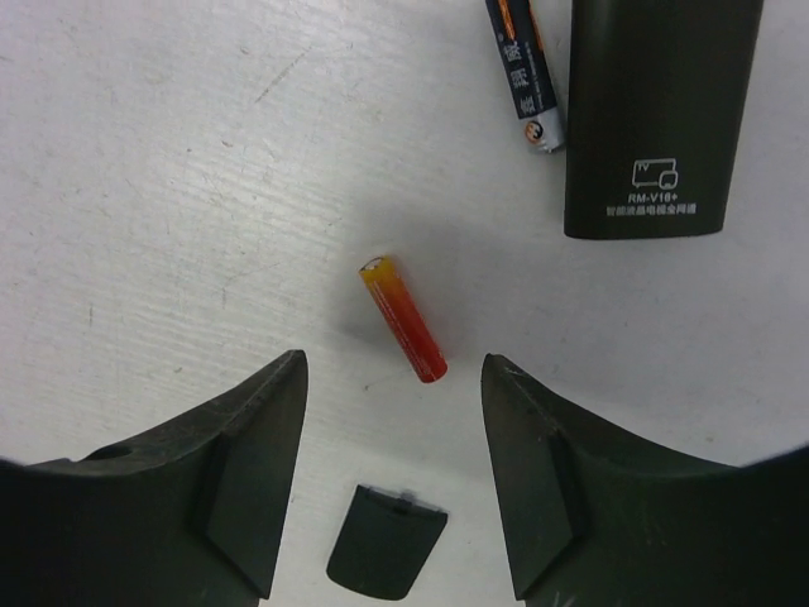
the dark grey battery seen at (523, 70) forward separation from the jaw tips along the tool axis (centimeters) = 3.6
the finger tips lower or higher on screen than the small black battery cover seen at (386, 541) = higher
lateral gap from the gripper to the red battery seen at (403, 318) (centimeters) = right 0.4
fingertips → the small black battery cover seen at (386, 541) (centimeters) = 9.3
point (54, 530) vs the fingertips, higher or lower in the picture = lower
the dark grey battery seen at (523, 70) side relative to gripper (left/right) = right
